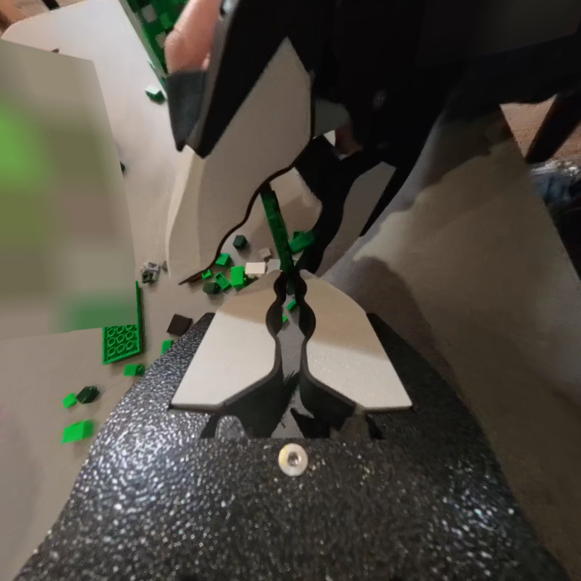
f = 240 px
Input: From the viewpoint of this shot, is pixel (11, 5) under 5000mm away? Reply YES or NO.
Output: YES
Input: Check which of pixel (316, 6) and pixel (552, 82) is farther from the camera.
Output: pixel (552, 82)
Input: Calculate the distance from pixel (384, 99) to pixel (131, 11). (Unit: millimeters)
Output: 230
Input: Which is the far one, pixel (131, 11) or pixel (319, 107)?
Output: pixel (131, 11)
Input: Does pixel (384, 99) sit beyond the 200mm mark from the camera? Reply YES or NO.
Output: NO
Input: So how far away from us is pixel (567, 375) in this picture (millimeters)?
Output: 142
Input: Compute the norm of the vector from pixel (319, 107) to pixel (567, 375). (Unit: millimeters)
Output: 199
Input: If you measured straight from pixel (11, 5) to pixel (552, 82) with a ruler, what would you get (millimeters)?
Output: 3955
